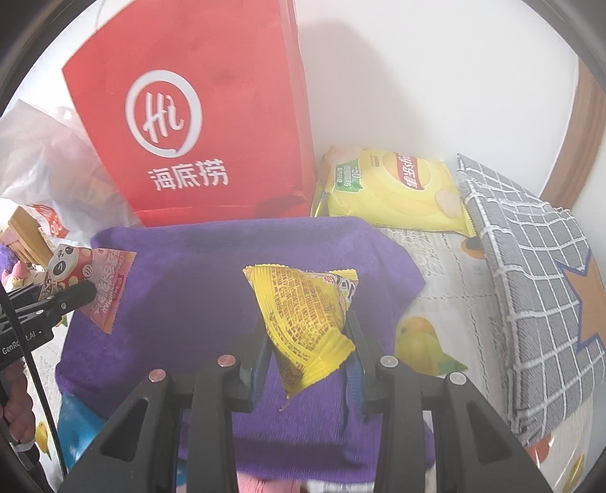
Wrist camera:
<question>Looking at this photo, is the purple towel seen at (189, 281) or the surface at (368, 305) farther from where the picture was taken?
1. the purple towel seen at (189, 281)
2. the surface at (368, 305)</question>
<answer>1.</answer>
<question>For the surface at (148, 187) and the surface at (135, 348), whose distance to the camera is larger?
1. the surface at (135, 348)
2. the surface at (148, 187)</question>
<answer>2.</answer>
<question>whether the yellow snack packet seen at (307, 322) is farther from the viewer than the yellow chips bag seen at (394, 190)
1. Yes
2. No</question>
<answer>2.</answer>
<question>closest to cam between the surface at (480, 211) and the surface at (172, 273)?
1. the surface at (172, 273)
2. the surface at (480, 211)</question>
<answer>2.</answer>
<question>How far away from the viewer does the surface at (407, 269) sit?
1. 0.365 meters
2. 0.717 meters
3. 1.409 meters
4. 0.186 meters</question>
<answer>4.</answer>
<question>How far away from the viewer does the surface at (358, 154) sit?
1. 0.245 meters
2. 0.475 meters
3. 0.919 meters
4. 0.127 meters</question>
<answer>1.</answer>
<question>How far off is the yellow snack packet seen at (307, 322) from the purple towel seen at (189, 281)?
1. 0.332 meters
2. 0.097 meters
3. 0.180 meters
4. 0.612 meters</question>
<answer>3.</answer>
